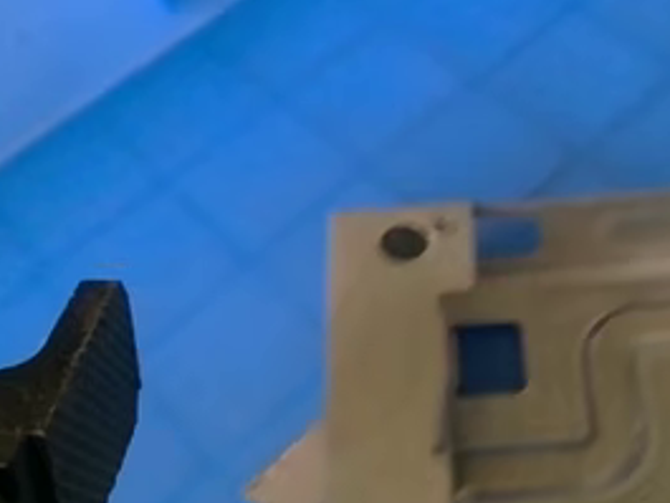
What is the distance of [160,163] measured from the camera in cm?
31.7

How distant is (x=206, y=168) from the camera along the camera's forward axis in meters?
0.310

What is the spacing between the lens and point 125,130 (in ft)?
1.080

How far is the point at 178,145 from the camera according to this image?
1.050ft
